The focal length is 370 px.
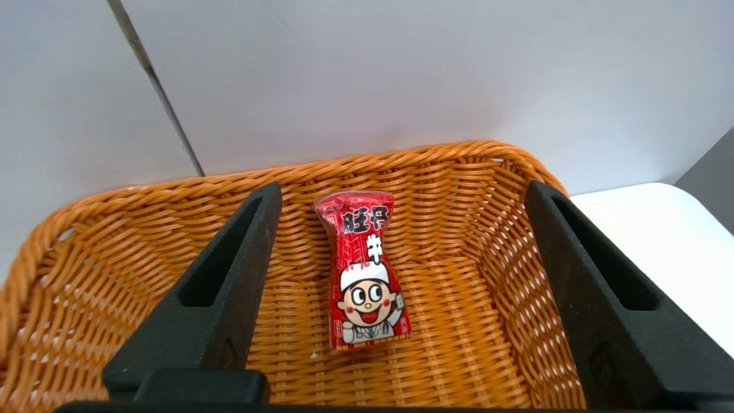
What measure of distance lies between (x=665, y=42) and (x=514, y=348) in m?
0.206

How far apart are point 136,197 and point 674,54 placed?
335 millimetres

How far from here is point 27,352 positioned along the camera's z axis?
16.9cm

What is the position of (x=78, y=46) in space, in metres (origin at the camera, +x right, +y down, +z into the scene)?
(-0.123, -0.068, 0.155)

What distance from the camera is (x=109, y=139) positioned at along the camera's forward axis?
0.631ft

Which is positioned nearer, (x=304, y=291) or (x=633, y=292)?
(x=633, y=292)

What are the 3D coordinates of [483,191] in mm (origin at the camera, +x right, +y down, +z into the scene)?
(77, -12, 251)

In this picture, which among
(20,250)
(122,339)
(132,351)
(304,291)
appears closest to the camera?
(132,351)

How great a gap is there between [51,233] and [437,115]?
0.225 meters

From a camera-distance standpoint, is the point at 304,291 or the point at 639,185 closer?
the point at 304,291

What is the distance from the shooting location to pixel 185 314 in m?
0.071

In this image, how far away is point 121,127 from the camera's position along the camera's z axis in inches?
7.42

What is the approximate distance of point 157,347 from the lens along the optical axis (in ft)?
0.209

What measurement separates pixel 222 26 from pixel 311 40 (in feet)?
0.129

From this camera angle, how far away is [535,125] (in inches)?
9.93

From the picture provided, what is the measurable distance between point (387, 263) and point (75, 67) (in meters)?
0.172

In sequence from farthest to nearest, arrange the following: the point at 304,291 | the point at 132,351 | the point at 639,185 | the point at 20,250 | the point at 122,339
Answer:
the point at 639,185 → the point at 304,291 → the point at 122,339 → the point at 20,250 → the point at 132,351

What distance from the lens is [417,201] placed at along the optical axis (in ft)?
0.819

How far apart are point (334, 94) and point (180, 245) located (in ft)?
0.451

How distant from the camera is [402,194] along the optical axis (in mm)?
245

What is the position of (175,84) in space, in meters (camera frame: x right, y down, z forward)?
(-0.093, -0.059, 0.176)

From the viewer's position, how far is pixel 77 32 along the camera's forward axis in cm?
15.1
